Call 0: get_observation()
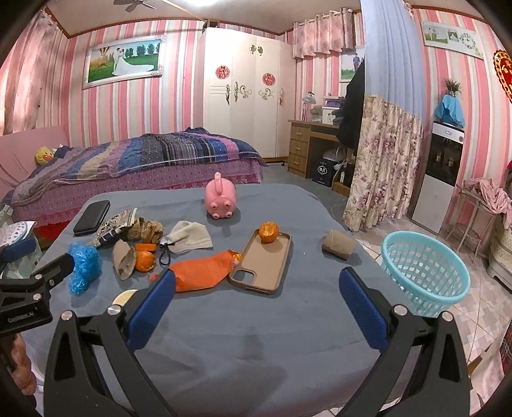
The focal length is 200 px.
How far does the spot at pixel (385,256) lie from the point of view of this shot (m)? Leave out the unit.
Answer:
0.320
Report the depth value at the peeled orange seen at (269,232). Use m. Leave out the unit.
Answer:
0.354
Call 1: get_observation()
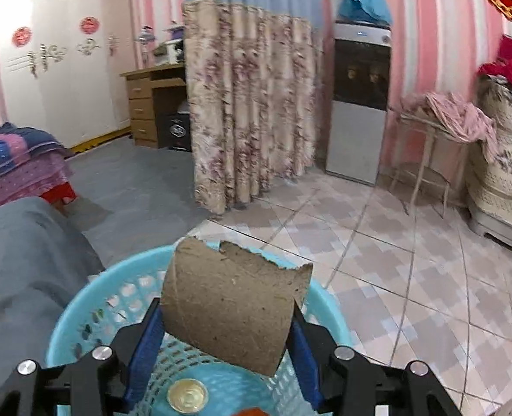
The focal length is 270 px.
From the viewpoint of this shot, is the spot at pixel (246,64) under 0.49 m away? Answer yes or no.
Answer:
no
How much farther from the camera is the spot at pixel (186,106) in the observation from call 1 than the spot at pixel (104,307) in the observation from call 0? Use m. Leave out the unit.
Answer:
1.954
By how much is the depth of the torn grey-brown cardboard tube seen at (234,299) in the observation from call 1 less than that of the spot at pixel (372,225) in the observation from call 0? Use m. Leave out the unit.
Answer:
1.304
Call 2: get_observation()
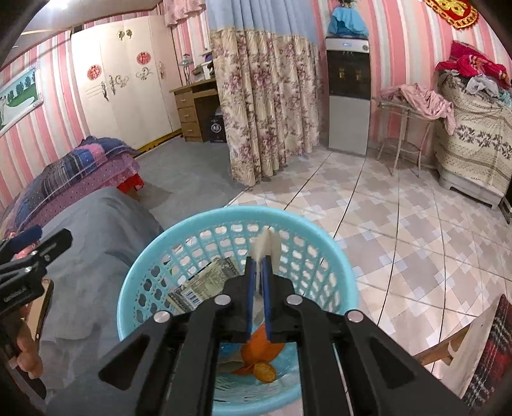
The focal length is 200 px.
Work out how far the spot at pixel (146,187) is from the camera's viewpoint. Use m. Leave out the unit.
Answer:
1.500
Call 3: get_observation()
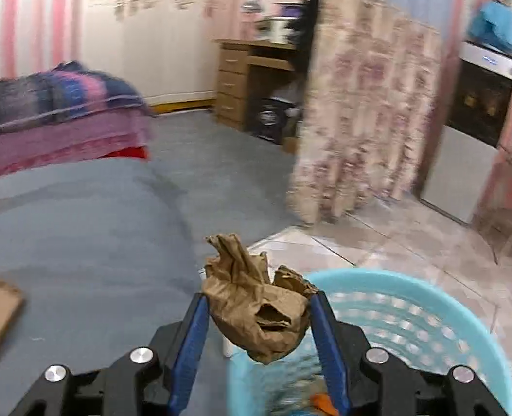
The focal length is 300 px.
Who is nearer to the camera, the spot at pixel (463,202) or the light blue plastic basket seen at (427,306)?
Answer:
light blue plastic basket seen at (427,306)
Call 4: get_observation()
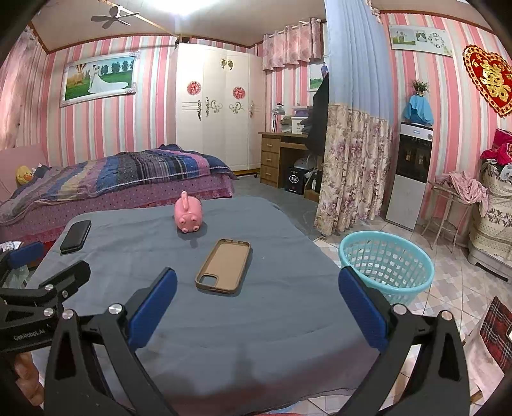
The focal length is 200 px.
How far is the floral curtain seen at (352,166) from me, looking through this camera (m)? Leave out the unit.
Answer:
1.251
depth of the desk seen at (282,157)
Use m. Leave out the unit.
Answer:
2.479
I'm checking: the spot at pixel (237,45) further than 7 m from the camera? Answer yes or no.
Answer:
no
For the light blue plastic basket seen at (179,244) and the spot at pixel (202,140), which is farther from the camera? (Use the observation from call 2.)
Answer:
spot at pixel (202,140)
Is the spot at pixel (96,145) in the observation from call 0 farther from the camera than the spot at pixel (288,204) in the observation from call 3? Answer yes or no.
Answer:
yes
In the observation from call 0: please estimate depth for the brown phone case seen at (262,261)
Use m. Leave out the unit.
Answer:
0.319
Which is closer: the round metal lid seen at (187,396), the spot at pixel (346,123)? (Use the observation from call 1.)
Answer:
round metal lid seen at (187,396)
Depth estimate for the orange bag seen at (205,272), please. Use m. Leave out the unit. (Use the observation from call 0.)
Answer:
0.268
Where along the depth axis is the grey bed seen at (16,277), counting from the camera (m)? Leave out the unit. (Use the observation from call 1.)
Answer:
0.221
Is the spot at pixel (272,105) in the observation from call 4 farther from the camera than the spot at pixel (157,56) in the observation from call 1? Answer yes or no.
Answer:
yes
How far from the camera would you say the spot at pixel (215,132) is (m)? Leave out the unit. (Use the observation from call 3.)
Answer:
2.292
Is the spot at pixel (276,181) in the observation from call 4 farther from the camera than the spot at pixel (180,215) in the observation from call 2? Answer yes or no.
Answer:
yes
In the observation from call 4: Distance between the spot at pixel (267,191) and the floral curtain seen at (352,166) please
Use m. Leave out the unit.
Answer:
1.314
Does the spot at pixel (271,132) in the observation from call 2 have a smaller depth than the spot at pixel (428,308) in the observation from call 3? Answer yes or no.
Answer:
no
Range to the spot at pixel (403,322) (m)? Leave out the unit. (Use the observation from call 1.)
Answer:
0.744
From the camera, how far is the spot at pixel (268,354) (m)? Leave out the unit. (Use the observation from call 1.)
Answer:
0.099
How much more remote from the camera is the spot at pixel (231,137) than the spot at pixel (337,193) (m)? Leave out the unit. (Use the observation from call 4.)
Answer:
1.678
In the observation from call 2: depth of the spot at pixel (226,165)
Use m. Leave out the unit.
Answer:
1.583
